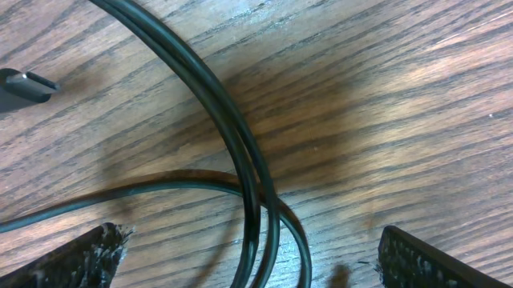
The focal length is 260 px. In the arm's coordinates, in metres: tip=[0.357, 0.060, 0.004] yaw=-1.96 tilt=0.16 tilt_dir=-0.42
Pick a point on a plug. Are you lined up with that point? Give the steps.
Plug: pixel (27, 89)
Going straight down, the gripper lands at: (253, 224)
Gap right in the image ~ -0.074 m
Gap up in the image ~ 0.053 m
Image right, in the arm's axes = (cos(yaw), sin(yaw)) = (cos(-1.96), sin(-1.96)) = (-0.379, -0.925)
Image up, in the arm's axes = (-sin(yaw), cos(yaw)) = (0.925, -0.379)
Move = gap right * image right + gap up * image up = -0.074 * (-0.379, -0.925) + 0.053 * (0.925, -0.379) = (0.077, 0.048) m
New position = tip + move = (0.357, 0.060) + (0.077, 0.048) = (0.434, 0.108) m
Length of the move = sqrt(0.077**2 + 0.048**2) = 0.091 m
Lined up (within 0.02 m)? 0.091 >= 0.02, so no
